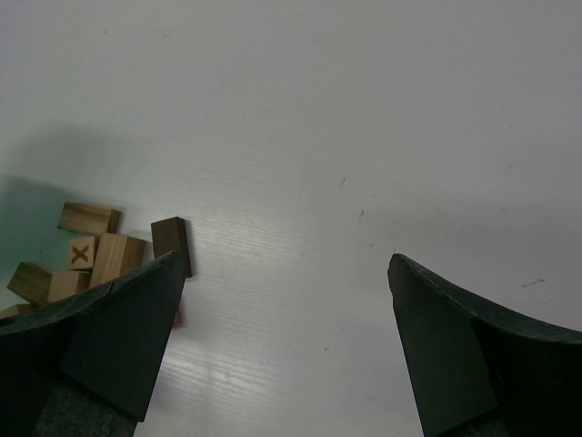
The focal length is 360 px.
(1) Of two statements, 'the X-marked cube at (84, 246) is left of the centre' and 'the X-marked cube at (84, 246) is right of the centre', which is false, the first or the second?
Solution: The second
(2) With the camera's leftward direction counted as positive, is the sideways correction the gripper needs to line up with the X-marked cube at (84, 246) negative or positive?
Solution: Positive
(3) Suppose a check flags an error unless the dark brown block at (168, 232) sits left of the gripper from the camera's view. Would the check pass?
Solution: Yes
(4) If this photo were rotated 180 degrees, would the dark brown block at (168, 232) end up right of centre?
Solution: Yes
